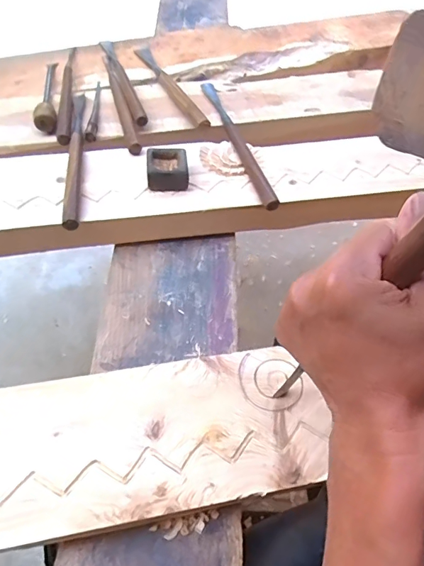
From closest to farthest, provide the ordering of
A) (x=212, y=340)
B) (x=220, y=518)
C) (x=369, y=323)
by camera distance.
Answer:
(x=369, y=323) → (x=220, y=518) → (x=212, y=340)

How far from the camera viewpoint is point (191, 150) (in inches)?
22.34

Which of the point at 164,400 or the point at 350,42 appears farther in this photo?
the point at 350,42

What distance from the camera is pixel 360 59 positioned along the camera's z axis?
78.1 cm

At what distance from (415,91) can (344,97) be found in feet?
1.860

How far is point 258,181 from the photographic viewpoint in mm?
524

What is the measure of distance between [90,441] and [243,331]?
80.9 centimetres

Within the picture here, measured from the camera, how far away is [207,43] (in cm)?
72.6

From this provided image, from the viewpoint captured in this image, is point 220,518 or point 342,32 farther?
point 342,32

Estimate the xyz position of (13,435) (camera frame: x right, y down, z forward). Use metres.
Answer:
(-0.154, 0.119, 0.341)

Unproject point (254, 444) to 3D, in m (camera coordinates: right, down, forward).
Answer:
(0.035, 0.132, 0.359)

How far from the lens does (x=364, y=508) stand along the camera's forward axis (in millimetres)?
225

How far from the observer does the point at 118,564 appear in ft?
1.132

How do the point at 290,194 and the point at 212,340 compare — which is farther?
the point at 290,194

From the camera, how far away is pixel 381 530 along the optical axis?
215mm

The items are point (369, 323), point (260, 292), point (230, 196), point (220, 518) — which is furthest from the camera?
point (260, 292)

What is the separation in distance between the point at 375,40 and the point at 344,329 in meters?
0.754

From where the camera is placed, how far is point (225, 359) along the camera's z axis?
0.395 m

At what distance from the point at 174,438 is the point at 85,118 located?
1.437ft

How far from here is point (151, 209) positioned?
1.645 feet

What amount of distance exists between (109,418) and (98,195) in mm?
264

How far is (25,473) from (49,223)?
0.259m

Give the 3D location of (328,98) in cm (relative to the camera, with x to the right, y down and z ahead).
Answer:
(17.4, -27.5, 65.5)
